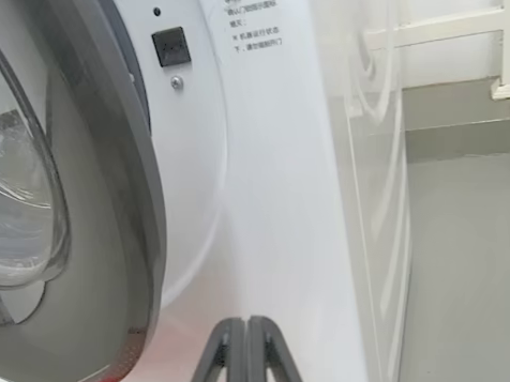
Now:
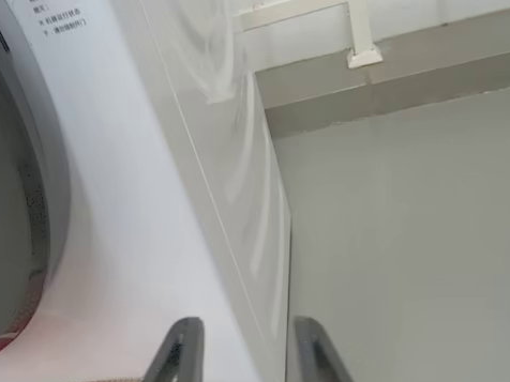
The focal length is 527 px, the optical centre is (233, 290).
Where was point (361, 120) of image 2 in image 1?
[497, 155]
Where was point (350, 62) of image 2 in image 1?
[495, 93]
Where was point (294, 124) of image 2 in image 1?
[423, 151]
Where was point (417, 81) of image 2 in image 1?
out of view
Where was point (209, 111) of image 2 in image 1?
[370, 136]
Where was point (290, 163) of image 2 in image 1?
[416, 191]
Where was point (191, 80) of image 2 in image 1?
[360, 107]
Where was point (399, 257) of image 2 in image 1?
out of view
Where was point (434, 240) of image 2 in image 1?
out of view
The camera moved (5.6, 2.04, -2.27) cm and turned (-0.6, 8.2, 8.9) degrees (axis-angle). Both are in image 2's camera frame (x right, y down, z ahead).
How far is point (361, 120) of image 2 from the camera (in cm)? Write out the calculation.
Match in image 1: (497, 155)
Lens distortion: small
Corrected for the turn = (497, 155) rotated by (0.6, -8.2, -8.9) degrees = (387, 125)
Disparity in x = 387 - 361 = 26 px
Pixels from centre = 387 - 233 = 154 px
Depth = (focal length * move right - pixels from centre * move ahead) / disparity = (527 * 5.6 - 154 * (-2.27)) / 26 = (2951.2 - (-349.58)) / 26 = 3300.78 / 26 = 127.0 cm
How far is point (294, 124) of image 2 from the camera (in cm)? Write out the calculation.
Match in image 1: (423, 151)
Lens distortion: small
Corrected for the turn = (423, 151) rotated by (0.6, -8.2, -8.9) degrees = (319, 129)
Disparity in x = 319 - 294 = 25 px
Pixels from centre = 319 - 233 = 86 px
Depth = (focal length * move right - pixels from centre * move ahead) / disparity = (527 * 5.6 - 86 * (-2.27)) / 25 = (2951.2 - (-195.22)) / 25 = 3146.42 / 25 = 125.9 cm
